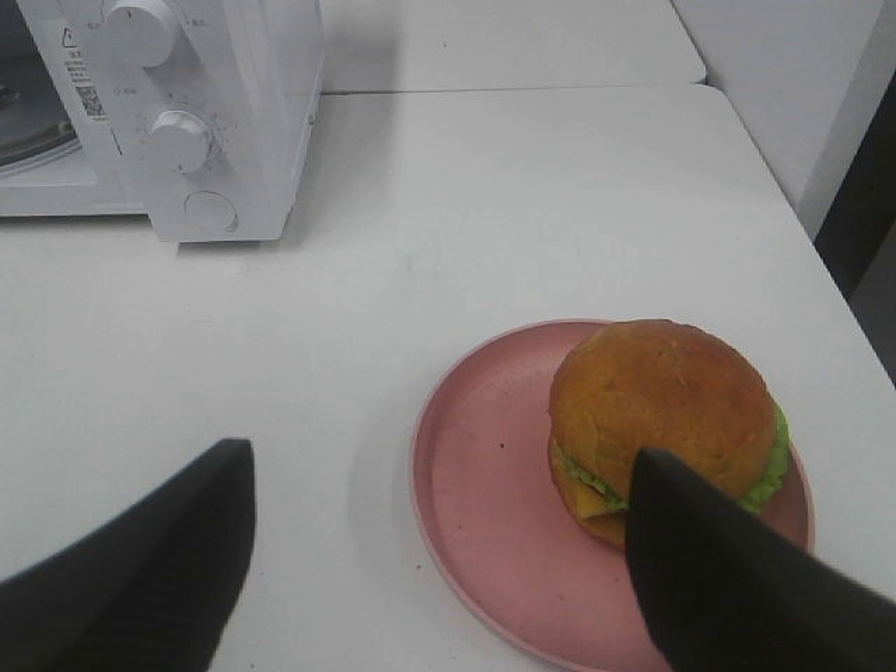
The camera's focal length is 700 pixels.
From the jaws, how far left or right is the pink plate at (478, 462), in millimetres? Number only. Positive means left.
-21

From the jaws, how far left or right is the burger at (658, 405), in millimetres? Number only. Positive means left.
-81

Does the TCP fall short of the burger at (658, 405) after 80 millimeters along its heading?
yep

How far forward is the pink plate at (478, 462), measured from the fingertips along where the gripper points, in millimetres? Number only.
230

